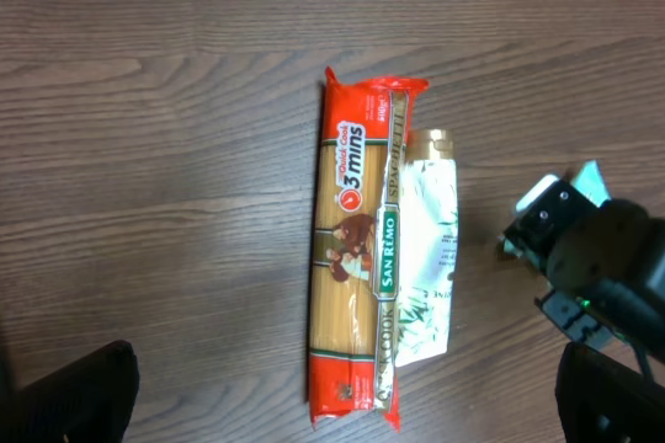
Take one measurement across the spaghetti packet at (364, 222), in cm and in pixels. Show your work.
Actual size ≈ 28.3 cm
Opposite edges: (349, 412), (376, 79)
Size in the image = √((376 - 349)² + (412 - 79)²) = 334 px
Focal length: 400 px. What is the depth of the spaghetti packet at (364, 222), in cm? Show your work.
Depth = focal length · actual size / size in the image = 400 · 28.3 / 334 = 33.9 cm
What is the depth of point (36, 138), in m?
0.312
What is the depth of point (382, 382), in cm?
33.5
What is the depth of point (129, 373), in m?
0.095
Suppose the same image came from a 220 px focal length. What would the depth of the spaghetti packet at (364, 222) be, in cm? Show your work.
Depth = focal length · actual size / size in the image = 220 · 28.3 / 334 = 18.6 cm
